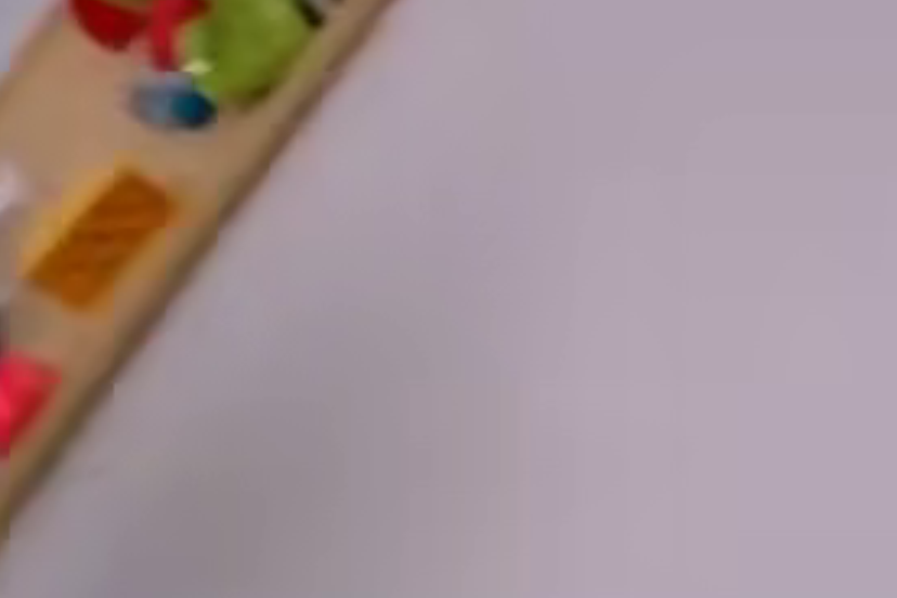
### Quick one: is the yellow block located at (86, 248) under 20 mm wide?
no

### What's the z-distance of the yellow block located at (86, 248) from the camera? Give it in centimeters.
48.3 cm

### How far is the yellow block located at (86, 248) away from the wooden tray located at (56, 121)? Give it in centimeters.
15.9 cm

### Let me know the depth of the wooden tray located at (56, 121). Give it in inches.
24.1 in

